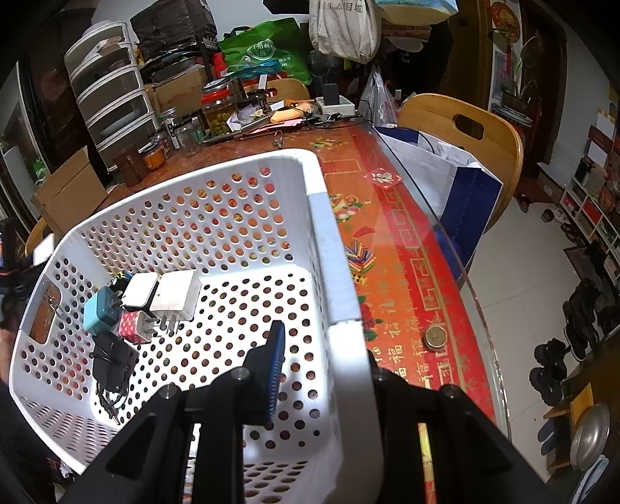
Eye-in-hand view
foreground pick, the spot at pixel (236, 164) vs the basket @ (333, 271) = The basket @ (333, 271)
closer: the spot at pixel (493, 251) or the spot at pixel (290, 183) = The spot at pixel (290, 183)
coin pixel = (435, 336)
